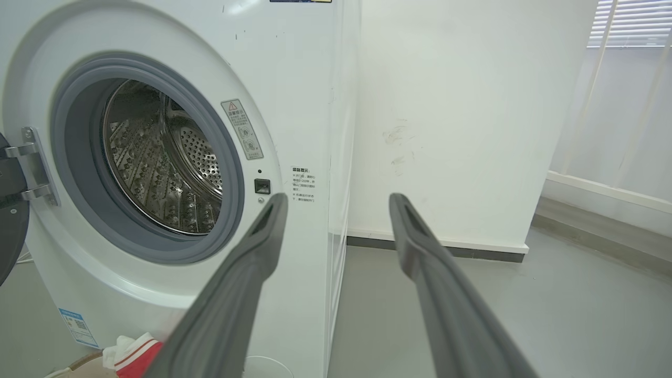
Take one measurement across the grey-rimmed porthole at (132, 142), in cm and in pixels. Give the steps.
Actual size ≈ 33.3 cm
Endpoints: (75, 69), (217, 250)
Size in pixels = √((217 − 75)² + (250 − 69)²) = 230 px
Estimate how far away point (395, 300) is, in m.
0.813
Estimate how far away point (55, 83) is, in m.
0.367
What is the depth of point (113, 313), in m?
0.510
